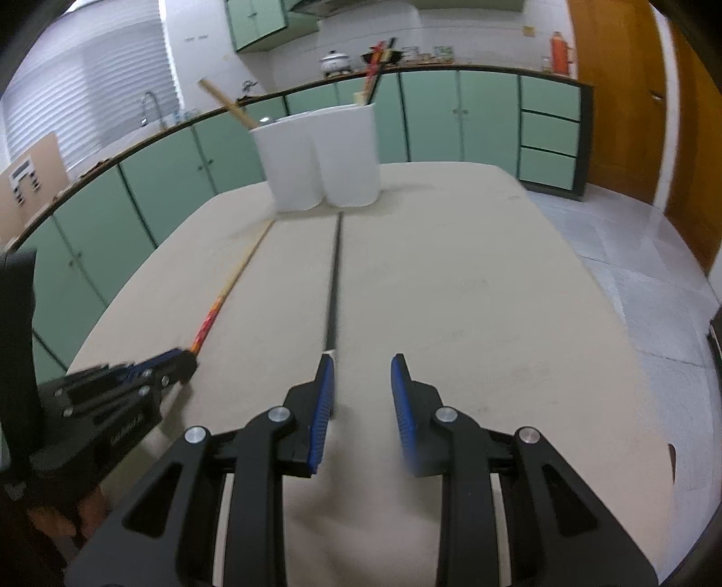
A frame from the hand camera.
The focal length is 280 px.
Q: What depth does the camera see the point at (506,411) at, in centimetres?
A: The depth is 12.4 cm.
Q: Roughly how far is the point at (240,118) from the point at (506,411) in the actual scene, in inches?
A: It's about 15.0 in.
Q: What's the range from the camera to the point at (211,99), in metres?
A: 1.581 m from the camera.
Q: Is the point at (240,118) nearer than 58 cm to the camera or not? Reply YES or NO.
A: YES
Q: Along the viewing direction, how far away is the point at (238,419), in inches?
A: I'd say 5.6 in.
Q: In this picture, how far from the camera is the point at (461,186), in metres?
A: Somewhere near 0.336 m.
